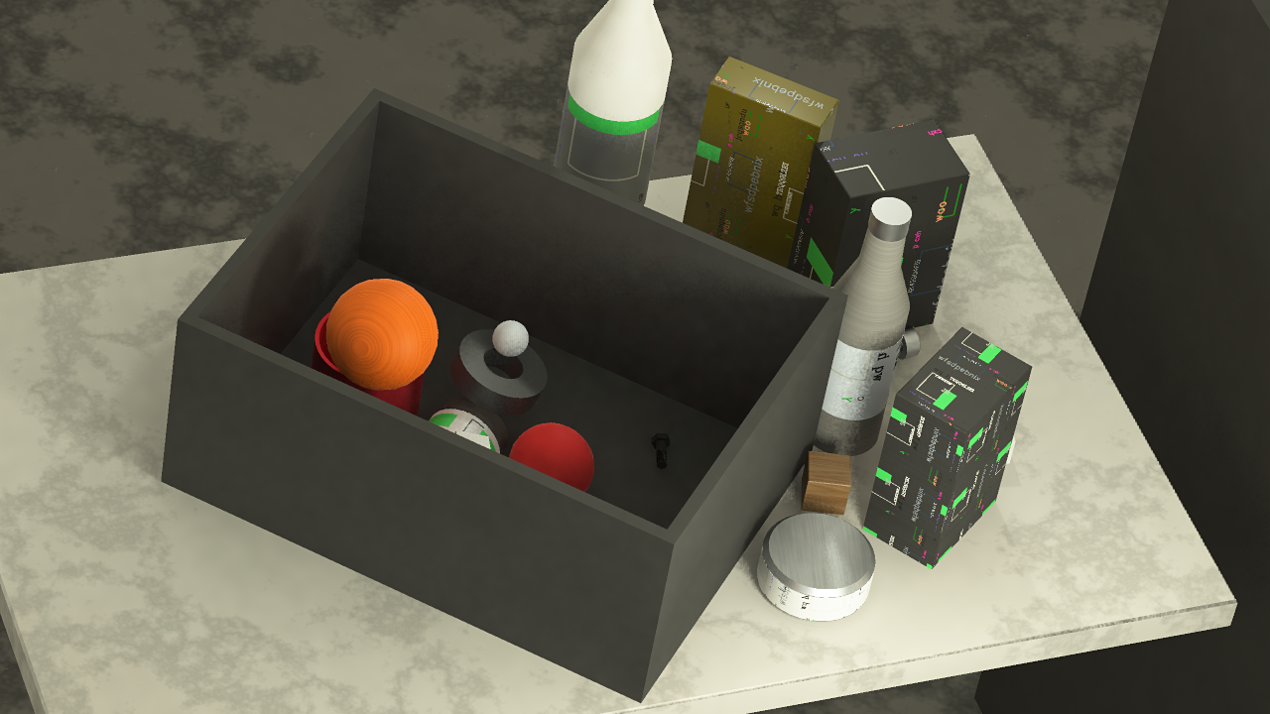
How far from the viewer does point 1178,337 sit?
4.201 metres

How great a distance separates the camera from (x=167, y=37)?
5231mm

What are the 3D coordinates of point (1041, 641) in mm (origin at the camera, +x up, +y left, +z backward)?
(-212, -303, -3757)

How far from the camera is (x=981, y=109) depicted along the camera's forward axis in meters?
5.326

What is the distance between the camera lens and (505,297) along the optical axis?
3887 millimetres

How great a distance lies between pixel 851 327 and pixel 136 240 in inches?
55.60

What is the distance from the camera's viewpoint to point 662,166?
204.54 inches

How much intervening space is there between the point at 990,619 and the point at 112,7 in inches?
70.45

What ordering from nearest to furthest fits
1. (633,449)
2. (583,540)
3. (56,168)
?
(583,540) < (633,449) < (56,168)

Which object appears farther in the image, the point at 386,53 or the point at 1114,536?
the point at 386,53

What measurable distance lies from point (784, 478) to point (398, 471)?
1.101ft

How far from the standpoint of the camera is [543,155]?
5182mm

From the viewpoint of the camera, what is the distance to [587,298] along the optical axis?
12.620 feet

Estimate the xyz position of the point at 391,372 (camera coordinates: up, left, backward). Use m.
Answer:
(-0.011, 0.177, -3.665)

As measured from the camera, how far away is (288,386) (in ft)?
11.855

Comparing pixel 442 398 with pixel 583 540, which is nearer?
pixel 583 540

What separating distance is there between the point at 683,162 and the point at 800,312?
4.792 feet

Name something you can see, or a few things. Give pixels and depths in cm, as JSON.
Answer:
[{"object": "ball", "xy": [510, 338], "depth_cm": 376.0}, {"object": "box", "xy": [755, 158], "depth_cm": 390.0}]
